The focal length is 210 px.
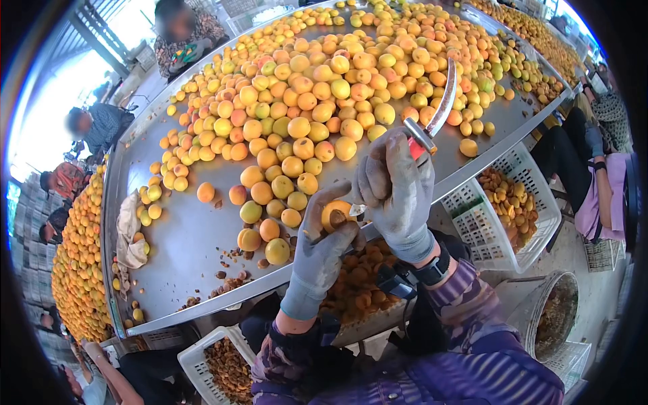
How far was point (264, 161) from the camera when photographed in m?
0.424

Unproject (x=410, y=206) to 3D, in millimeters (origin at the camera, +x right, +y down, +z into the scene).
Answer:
(75, 1, 167)

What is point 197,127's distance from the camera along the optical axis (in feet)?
1.608

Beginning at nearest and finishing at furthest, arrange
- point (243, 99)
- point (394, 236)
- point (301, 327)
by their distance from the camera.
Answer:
point (394, 236) < point (301, 327) < point (243, 99)

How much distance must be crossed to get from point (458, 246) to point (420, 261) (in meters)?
0.143

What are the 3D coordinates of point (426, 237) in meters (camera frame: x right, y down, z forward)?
(0.112, 0.035, 0.204)

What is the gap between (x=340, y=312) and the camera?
589mm

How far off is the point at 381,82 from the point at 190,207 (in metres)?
0.573

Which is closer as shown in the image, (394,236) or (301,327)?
(394,236)

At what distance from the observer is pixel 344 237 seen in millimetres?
235

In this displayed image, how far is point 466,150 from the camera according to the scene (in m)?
0.352

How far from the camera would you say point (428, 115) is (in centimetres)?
37.6

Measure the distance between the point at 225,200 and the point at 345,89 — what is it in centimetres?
37.8

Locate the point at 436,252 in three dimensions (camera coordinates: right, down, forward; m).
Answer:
(0.132, 0.054, 0.212)

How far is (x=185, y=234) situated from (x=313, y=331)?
1.342ft

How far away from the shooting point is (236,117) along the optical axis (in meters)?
0.456

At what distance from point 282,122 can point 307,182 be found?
174mm

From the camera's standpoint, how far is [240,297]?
335mm

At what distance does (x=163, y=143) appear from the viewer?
56.6 cm

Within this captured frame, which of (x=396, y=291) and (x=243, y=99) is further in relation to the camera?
(x=243, y=99)

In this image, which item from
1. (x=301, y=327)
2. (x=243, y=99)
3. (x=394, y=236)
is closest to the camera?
(x=394, y=236)

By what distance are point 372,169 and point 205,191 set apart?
16.17 inches
